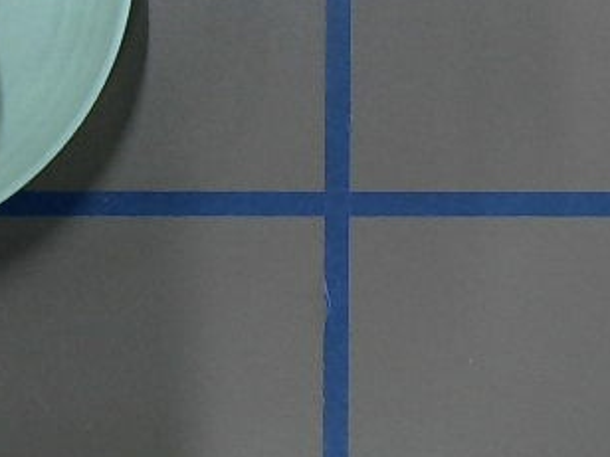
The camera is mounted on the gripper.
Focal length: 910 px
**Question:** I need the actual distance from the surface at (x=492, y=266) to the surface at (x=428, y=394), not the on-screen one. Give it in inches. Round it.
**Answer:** 2 inches

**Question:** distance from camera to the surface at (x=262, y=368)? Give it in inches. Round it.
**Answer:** 15 inches

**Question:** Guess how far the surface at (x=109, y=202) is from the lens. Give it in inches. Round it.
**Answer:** 15 inches

